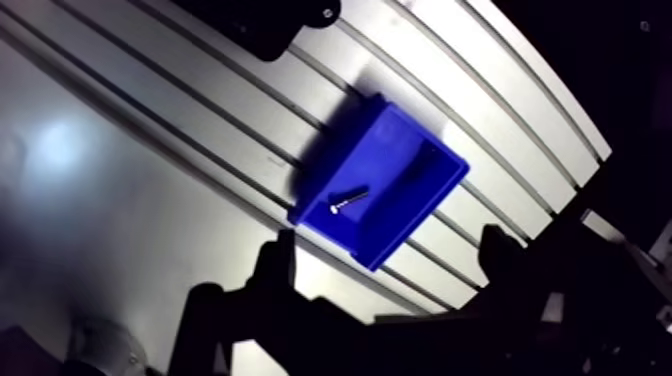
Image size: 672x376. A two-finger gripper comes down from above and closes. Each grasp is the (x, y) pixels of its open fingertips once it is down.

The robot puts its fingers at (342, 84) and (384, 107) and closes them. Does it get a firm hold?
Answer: No

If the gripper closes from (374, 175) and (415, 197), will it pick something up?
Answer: No

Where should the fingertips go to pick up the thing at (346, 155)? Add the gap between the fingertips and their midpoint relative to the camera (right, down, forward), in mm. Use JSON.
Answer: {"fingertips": [[311, 156], [350, 177]], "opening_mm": 44, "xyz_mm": [10, -24, 375]}

